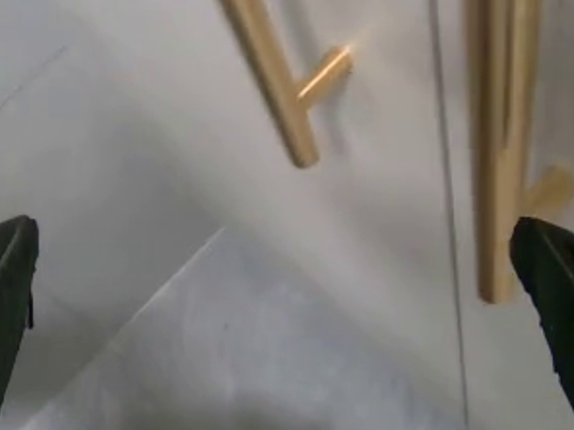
* **the spot at [270, 291] z-depth:** 83.7 centimeters.
* **distance camera to the spot at [84, 239]:** 72.5 centimeters.
* **the spot at [286, 421] camera distance:** 75.5 centimeters.
* **dist the spot at [270, 291] to the spot at [63, 308]:** 26.9 centimeters.
* **camera range to the spot at [173, 312]:** 86.8 centimeters.
* **the spot at [64, 293] range from camera:** 75.3 centimeters.
* **lens-to-spot at [63, 308] distance:** 76.5 centimeters.
